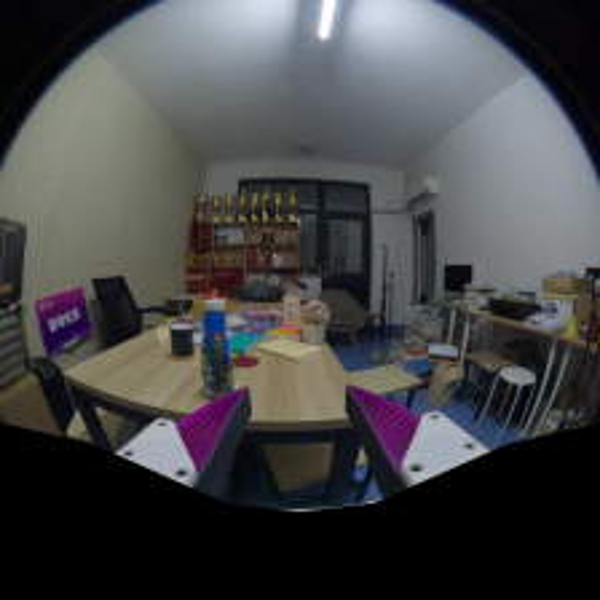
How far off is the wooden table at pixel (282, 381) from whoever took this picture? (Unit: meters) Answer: 0.533 meters
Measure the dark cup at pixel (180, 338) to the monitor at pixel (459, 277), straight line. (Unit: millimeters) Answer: 2937 millimeters
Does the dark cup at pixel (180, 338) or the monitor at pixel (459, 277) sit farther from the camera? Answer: The monitor
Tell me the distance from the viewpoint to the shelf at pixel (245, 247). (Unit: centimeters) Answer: 354.6 centimeters
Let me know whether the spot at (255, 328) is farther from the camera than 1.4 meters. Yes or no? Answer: No
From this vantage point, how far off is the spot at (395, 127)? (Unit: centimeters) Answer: 231.5 centimeters
